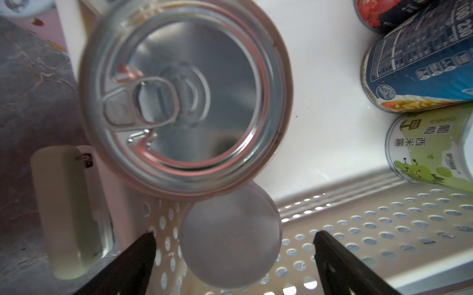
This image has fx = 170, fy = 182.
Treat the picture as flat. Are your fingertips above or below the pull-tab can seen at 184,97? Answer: Below.
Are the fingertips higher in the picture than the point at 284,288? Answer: Yes.
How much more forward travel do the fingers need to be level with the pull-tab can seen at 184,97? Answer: 1.0 centimeters.
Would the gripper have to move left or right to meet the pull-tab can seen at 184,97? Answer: Left.
